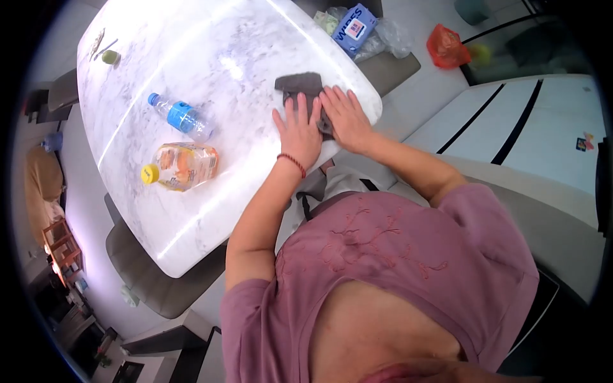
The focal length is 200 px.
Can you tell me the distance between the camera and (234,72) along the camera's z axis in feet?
1.244

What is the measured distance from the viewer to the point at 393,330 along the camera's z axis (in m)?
0.128

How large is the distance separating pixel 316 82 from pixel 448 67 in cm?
145.4

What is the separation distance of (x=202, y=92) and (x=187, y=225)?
0.354 meters

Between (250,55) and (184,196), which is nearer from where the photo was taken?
(250,55)

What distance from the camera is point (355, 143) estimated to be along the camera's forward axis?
38.5 cm

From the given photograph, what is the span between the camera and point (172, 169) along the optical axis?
0.354m

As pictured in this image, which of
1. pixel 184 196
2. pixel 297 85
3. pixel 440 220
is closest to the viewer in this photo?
pixel 440 220

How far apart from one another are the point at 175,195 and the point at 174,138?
6.00 inches

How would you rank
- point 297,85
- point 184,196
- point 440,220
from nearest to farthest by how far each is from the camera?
point 440,220
point 297,85
point 184,196

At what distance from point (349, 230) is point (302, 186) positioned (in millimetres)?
999

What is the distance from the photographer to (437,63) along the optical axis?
1.035m

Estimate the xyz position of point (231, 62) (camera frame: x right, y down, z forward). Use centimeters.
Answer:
(-19.3, -29.5, 37.0)

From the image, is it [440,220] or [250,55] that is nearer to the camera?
[440,220]

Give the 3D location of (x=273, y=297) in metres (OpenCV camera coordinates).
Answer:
(-0.050, 0.139, 0.217)

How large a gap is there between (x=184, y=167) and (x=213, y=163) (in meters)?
0.105

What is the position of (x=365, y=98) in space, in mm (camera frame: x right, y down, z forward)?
(122, -201, 406)

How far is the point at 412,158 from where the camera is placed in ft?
1.078

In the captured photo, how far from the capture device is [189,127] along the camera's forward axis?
347mm

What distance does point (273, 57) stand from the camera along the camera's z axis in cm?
37.7

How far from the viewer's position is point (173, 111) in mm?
329

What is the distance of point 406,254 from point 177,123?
1.546 feet
